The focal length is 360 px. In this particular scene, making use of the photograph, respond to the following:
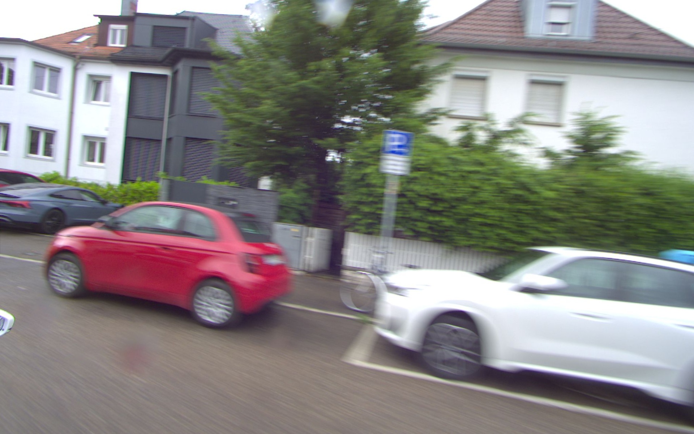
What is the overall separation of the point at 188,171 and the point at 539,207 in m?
14.5

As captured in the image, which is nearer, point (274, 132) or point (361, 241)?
point (361, 241)

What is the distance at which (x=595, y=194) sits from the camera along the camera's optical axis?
738cm

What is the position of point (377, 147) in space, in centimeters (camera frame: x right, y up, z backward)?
(66, 177, -821)

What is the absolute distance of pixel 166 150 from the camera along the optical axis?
57.1ft

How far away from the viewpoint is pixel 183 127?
636 inches

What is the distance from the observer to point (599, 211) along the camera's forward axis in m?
7.34

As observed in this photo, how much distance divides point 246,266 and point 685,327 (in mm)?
4831

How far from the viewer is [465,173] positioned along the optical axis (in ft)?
26.0

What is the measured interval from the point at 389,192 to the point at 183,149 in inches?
474

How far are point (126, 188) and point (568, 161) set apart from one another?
51.6 feet

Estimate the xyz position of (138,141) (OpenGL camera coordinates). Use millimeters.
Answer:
(-10650, 4155, -18103)

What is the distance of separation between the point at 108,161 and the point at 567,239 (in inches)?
799

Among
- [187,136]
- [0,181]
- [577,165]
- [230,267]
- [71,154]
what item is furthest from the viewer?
[71,154]

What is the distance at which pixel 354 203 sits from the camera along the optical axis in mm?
8392

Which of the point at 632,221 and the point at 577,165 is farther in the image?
the point at 577,165

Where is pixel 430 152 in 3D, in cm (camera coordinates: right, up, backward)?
(188, 163, -817)

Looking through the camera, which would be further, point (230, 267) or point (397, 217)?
point (397, 217)

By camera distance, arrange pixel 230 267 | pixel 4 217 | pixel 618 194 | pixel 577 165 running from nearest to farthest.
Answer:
pixel 230 267
pixel 618 194
pixel 577 165
pixel 4 217

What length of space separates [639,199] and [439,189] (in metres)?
3.96

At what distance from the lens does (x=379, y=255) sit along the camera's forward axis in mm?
8582

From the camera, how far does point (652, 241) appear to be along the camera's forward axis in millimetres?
7329

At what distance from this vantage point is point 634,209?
23.6 feet
